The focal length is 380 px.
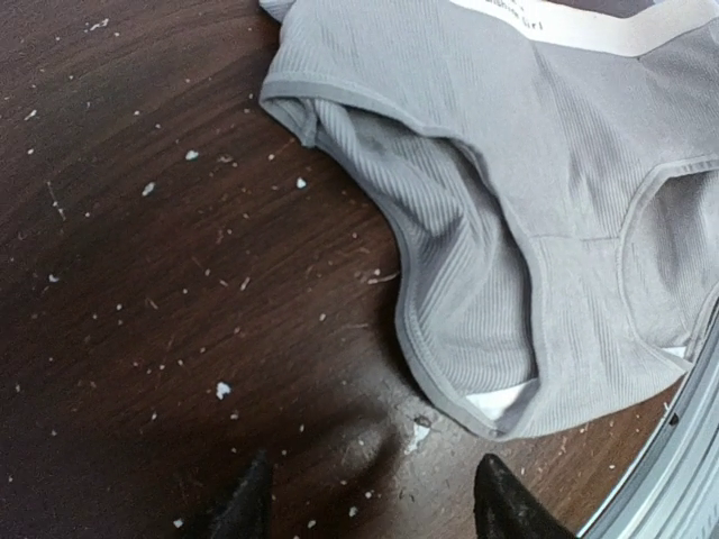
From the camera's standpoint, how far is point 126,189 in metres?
0.107

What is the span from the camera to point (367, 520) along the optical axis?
112 mm

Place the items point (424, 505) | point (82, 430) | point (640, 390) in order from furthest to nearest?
point (640, 390)
point (424, 505)
point (82, 430)

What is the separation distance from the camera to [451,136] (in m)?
0.137

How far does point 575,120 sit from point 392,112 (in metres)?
0.115

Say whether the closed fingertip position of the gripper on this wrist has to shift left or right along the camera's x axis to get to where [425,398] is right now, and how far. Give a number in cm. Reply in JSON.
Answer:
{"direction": "right", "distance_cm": 1.8}

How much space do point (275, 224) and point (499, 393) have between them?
10.0cm

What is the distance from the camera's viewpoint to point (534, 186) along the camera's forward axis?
0.508ft

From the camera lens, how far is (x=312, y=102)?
12.2 cm

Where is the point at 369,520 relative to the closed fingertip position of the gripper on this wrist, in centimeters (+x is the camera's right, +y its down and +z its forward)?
(-0.1, 3.0, 1.9)

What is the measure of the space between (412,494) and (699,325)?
0.202 meters

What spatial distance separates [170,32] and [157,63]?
0.019 m

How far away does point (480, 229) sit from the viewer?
0.135 meters

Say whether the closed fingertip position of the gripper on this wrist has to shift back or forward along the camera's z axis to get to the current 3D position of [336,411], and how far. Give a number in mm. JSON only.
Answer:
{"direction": "forward", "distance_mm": 23}

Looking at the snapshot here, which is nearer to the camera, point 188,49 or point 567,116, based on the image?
point 188,49

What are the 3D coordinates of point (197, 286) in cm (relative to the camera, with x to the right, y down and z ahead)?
(-5.4, 0.2, 11.0)

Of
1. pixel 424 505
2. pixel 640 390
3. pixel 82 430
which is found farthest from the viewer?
pixel 640 390

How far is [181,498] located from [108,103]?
14.2 cm

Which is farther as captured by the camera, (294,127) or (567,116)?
(567,116)

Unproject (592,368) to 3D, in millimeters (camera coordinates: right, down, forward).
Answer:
(100, 40, 147)

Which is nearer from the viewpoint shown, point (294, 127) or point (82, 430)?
point (82, 430)

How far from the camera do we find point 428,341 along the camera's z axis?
0.390 ft

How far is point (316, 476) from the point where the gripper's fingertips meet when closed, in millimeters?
27

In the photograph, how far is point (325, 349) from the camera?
0.118 m

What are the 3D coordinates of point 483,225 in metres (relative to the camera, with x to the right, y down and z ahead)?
(0.044, -0.021, 0.140)

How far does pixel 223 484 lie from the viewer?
101 millimetres

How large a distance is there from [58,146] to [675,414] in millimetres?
352
